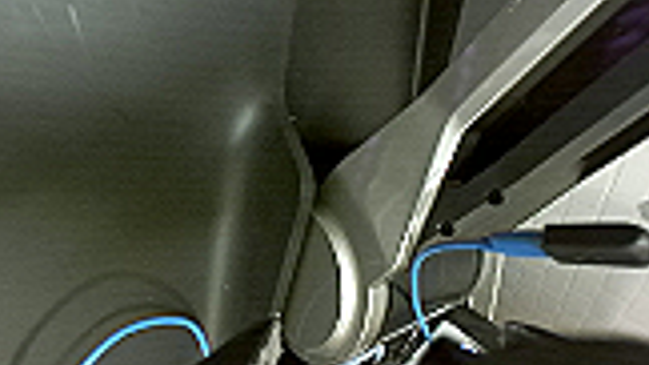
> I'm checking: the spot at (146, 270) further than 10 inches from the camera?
No.
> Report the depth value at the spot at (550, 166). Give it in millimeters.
Roughly 174 millimeters.
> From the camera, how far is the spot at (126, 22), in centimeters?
Roughly 17.8 centimeters.
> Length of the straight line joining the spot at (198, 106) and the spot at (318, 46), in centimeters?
Roughly 11.9 centimeters.
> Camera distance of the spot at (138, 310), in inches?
Roughly 8.6 inches.
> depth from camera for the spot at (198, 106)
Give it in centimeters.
Roughly 21.2 centimeters.
